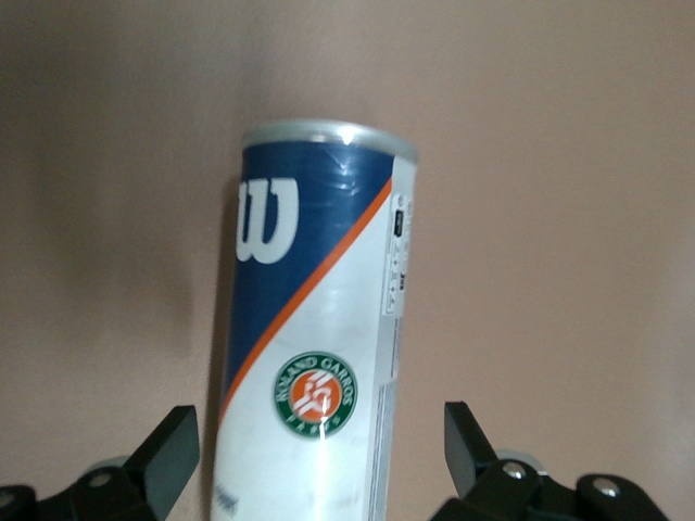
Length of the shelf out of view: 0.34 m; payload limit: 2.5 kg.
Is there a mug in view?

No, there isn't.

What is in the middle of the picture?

It's a Wilson Roland Garros tennis ball can.

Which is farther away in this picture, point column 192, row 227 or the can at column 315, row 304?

point column 192, row 227

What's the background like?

A plain beige surface.

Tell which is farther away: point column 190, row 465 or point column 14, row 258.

point column 14, row 258

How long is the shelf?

0.34 m

